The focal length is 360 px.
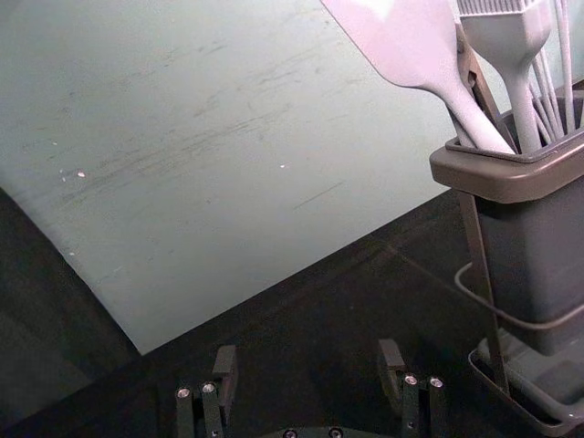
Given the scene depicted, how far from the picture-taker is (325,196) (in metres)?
0.771

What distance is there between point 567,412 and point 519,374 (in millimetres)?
45

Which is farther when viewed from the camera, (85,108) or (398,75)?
(85,108)

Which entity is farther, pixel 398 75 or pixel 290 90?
pixel 290 90

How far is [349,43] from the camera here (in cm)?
68.5

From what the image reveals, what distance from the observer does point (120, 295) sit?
2.265 ft

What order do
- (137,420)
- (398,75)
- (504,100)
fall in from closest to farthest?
1. (398,75)
2. (137,420)
3. (504,100)

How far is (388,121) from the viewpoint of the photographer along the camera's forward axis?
764mm

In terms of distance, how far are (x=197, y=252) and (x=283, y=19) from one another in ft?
1.514

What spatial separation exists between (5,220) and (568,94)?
0.705m

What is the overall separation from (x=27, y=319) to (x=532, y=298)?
0.681 m

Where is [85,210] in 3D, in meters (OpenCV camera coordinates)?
(-0.364, -0.006, 0.623)

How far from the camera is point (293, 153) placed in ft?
2.349

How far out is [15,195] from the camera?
0.583 m

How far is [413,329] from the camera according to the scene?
463mm

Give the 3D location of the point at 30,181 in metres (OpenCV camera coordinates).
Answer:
(-0.431, -0.053, 0.583)

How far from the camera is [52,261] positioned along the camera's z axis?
58.4cm

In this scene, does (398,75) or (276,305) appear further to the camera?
(276,305)

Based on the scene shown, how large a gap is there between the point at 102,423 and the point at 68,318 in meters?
0.213

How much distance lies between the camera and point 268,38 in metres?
0.634

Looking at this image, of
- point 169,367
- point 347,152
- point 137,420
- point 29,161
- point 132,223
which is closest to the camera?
point 137,420

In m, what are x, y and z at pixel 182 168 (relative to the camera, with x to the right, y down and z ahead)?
(-0.203, -0.082, 0.655)

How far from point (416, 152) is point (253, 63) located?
1.352 feet
